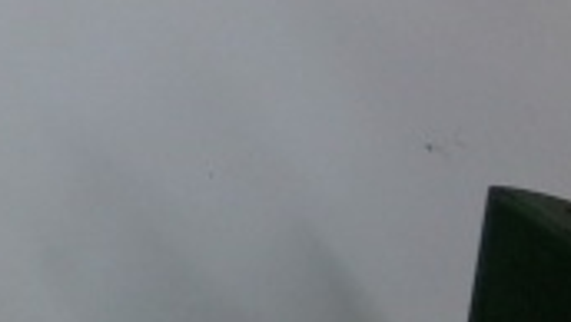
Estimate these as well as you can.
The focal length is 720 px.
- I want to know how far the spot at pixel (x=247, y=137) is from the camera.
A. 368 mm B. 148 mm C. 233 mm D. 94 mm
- B
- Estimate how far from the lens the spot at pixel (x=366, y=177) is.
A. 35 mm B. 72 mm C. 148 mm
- C
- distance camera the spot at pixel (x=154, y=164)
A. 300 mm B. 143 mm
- B
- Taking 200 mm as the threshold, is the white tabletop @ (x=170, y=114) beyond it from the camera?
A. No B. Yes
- A
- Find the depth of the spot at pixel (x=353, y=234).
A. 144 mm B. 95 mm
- A
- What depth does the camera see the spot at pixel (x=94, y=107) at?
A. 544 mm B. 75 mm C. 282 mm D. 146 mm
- D
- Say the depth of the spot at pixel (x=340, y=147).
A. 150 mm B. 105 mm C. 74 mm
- A
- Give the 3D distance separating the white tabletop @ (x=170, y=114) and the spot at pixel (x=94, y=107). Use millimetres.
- 16 mm
